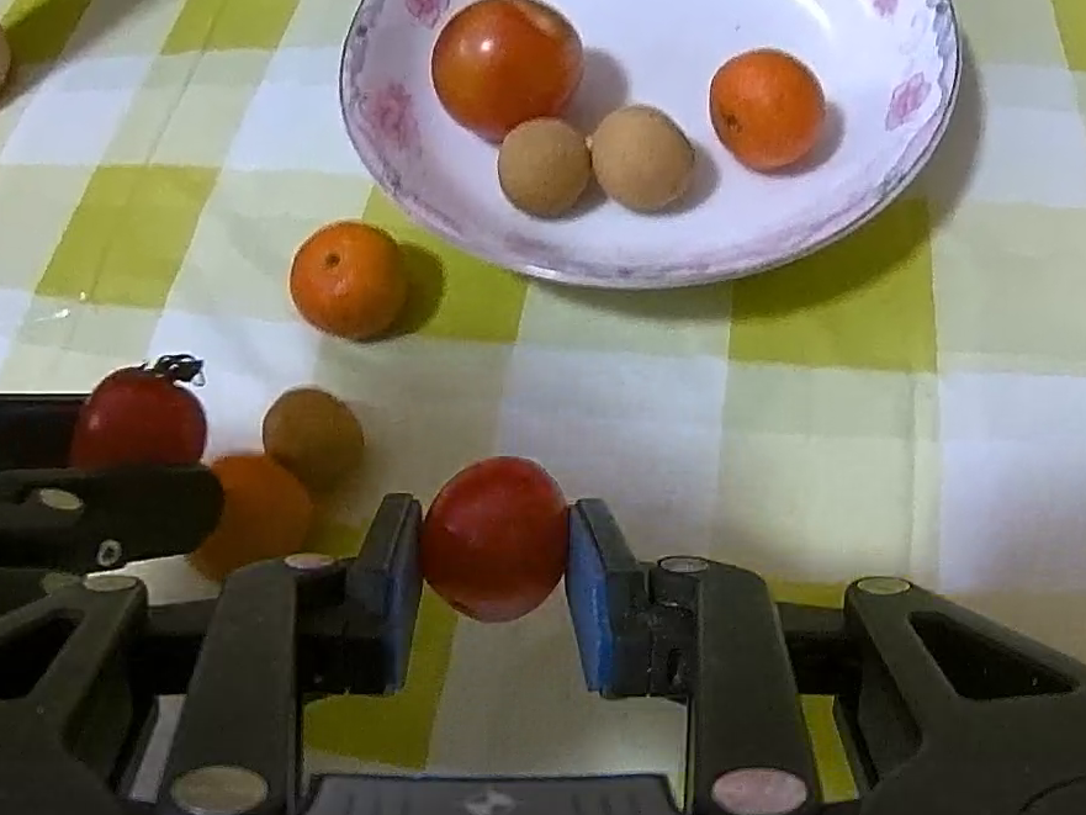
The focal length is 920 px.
Check this for me: is the brown fruit seen at (311, 432) narrower than 0.011 m?
=> No.
camera frame: the location of the yellow-checked cloth seen at (1071, 393) relative to the brown fruit seen at (311, 432), as left/right, up/down, forward/back distances?
=> Right by 0.197 m; up by 0.008 m; back by 0.020 m.
